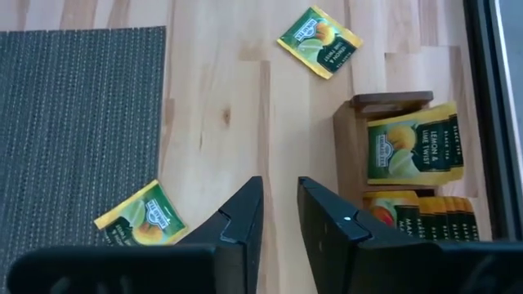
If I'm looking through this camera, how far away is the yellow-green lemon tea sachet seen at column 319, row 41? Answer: 30.6 cm.
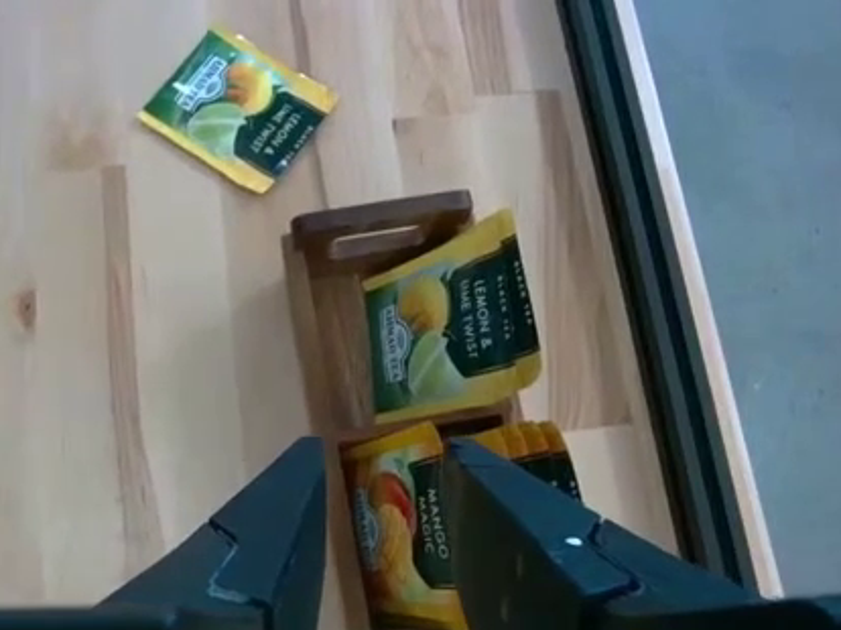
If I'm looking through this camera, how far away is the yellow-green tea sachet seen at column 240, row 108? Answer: 32.2 cm.
